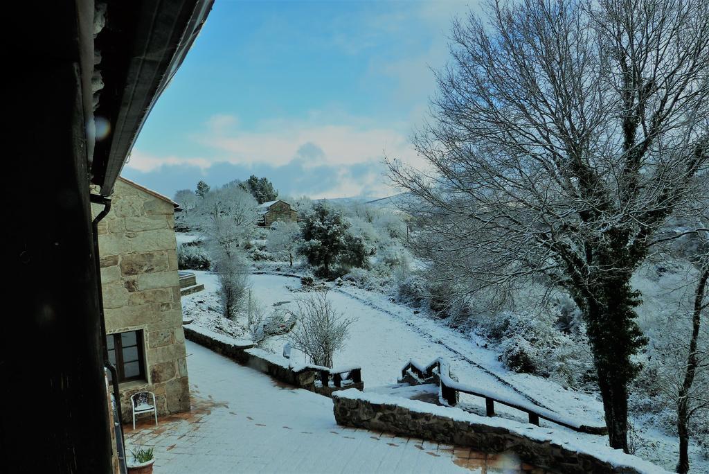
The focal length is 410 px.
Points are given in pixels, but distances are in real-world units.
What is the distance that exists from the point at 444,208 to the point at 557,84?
2.97m

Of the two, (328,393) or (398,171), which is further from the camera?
(328,393)

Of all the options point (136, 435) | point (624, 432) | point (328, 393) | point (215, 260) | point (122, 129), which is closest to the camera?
point (122, 129)

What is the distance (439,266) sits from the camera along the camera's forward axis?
28.6 ft

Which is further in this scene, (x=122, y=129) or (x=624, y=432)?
(x=624, y=432)

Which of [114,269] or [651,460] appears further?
[651,460]

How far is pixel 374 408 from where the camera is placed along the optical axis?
622cm

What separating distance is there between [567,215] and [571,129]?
1.54 m

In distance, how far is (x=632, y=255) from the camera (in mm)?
7734

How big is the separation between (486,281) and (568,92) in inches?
148

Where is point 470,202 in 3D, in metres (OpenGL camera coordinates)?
(2.24, 0.66, -7.87)

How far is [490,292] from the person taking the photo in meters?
8.83

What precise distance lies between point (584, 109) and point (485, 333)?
12.2 m

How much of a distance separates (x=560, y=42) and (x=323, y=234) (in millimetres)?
23371

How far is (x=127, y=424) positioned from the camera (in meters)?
6.79

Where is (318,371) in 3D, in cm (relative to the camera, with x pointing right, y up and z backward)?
(-94, -345, -1052)

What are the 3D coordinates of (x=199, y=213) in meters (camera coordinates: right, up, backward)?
(-15.26, 2.29, -40.25)

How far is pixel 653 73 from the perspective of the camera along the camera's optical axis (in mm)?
7383

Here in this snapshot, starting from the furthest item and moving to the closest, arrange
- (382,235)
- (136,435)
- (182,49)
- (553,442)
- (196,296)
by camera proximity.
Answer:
(382,235) → (196,296) → (136,435) → (553,442) → (182,49)

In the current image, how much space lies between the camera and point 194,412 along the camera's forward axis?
7.39 metres

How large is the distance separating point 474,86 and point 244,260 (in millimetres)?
26227

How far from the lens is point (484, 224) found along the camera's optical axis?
7797mm

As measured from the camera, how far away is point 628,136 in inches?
304
